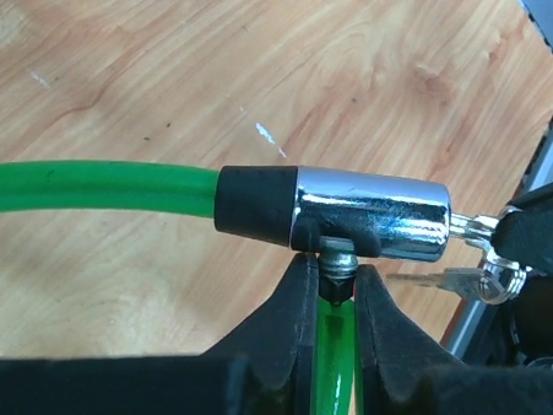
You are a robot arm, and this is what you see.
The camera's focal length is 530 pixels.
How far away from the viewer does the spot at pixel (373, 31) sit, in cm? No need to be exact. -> 35 centimeters
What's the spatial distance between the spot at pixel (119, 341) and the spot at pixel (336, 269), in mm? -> 154 millimeters
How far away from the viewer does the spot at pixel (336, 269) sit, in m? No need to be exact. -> 0.13 meters
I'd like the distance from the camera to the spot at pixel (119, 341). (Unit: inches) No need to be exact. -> 10 inches
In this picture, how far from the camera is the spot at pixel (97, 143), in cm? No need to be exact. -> 26 centimeters
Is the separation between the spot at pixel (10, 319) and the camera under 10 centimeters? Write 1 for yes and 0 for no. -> 0
